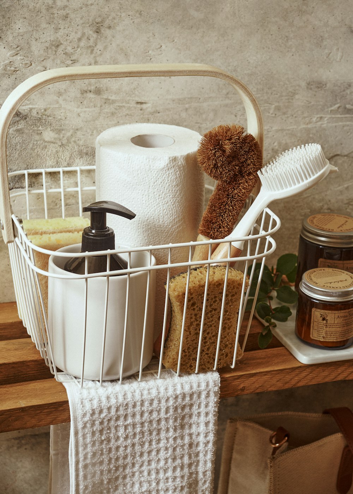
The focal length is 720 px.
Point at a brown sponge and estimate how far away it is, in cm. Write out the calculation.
Pixel: (208, 320)
Edges: (190, 371), (216, 265)
Span in the image = sqrt((216 - 190)^2 + (371 - 265)^2) = 109 px
Physical span: about 10.8 cm
Distance = focal length * physical span / span in the image = 720 * 10.8 / 109 = 71.3 cm
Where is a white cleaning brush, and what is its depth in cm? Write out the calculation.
Pixel: (279, 187)
Edges: (211, 258), (319, 145)
Span in the image = sqrt((319 - 211)^2 + (258 - 145)^2) = 156 px
Physical span: about 15.5 cm
Distance = focal length * physical span / span in the image = 720 * 15.5 / 156 = 71.5 cm
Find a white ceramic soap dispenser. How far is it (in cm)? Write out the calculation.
Pixel: (101, 305)
Edges: (100, 379), (101, 201)
Span in the image = sqrt((101 - 100)^2 + (379 - 201)^2) = 178 px
Physical span: about 17.1 cm
Distance = focal length * physical span / span in the image = 720 * 17.1 / 178 = 69.2 cm
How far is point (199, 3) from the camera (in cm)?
85.4
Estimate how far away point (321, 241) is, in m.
0.851
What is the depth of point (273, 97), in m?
0.915
